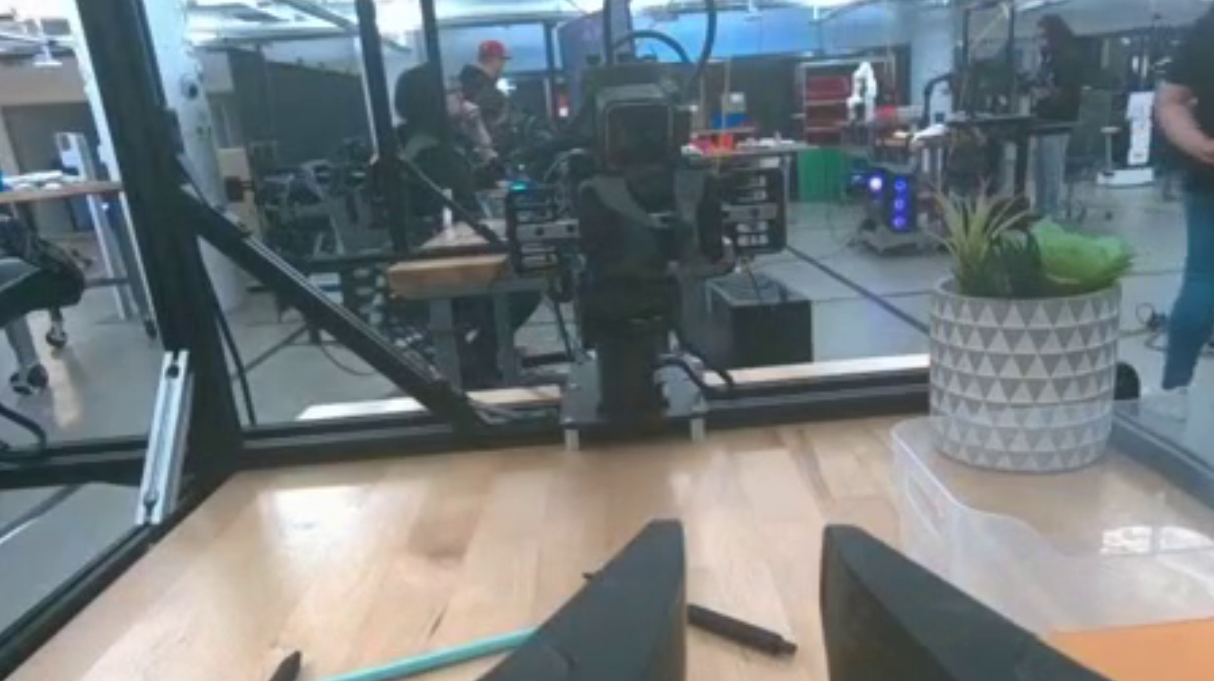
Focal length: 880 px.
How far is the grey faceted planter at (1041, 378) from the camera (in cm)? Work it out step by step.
Real size: about 12.6 cm
Edge pixels: (931, 373), (1112, 382)
Apparent size = sqrt((1112 - 931)^2 + (382 - 373)^2) = 181 px
Depth = focal length * real size / apparent size = 880 * 12.6 / 181 = 61.3 cm
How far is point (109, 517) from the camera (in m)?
0.672
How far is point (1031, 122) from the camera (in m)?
4.251
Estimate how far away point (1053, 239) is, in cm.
60.3
